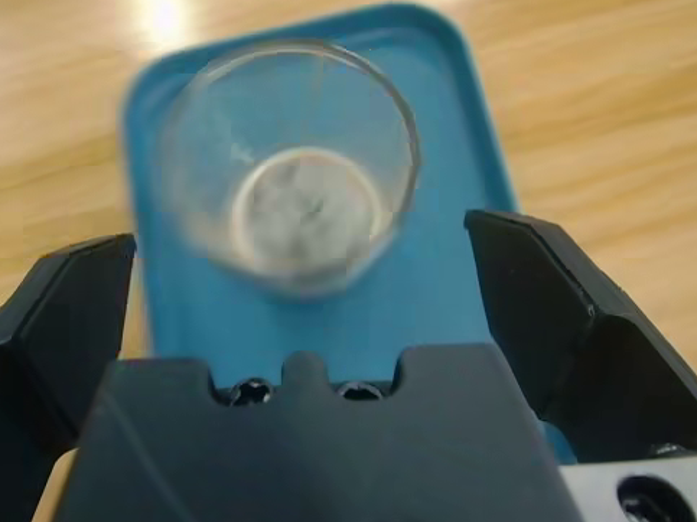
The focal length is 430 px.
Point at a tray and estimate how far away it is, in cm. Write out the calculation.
Position in the image: (417, 299)
Endpoints: (137, 226), (506, 175)
Apparent size = √((506 - 137)² + (226 - 175)²) = 373 px
True size ≈ 17.3 cm
Distance = focal length · true size / apparent size = 430 · 17.3 / 373 = 19.9 cm
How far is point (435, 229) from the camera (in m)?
0.194
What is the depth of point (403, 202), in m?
0.195
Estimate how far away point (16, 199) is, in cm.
21.6
